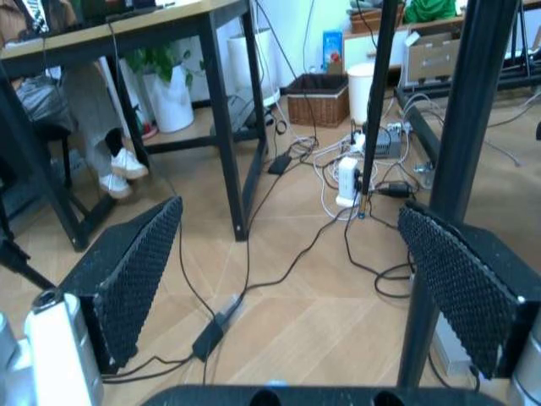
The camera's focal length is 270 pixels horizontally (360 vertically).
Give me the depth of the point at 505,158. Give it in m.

Roughly 1.36 m

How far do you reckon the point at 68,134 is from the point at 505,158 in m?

Roughly 2.25 m

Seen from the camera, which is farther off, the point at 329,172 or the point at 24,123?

The point at 329,172

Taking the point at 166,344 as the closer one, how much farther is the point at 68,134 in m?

Roughly 0.51 m

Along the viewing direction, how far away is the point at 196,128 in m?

Roughly 2.45 m

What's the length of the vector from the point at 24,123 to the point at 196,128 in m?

Roughly 1.40 m

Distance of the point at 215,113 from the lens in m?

Roughly 1.00 m

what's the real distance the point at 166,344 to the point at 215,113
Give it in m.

Roughly 0.63 m

